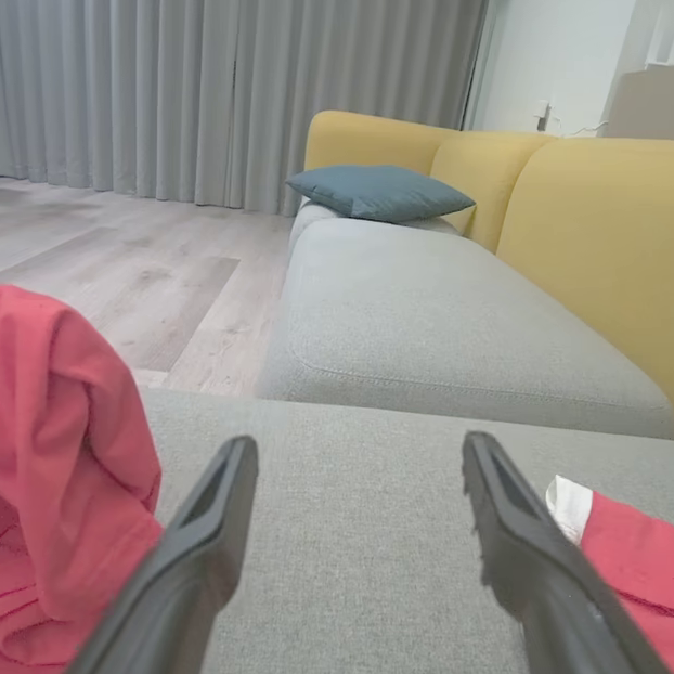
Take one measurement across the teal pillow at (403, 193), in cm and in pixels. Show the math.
True size: about 53.7 cm
Endpoints: (300, 193), (462, 193)
Size in pixels = 462 - 300 = 162 px
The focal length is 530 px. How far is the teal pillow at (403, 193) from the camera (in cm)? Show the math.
Depth = focal length * true size / size in pixels = 530 * 53.7 / 162 = 175.7 cm
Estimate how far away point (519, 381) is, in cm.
67.5
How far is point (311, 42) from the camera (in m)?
3.119
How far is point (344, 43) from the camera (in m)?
3.135
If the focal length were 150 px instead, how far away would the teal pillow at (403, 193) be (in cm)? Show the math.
Depth = focal length * true size / size in pixels = 150 * 53.7 / 162 = 49.7 cm
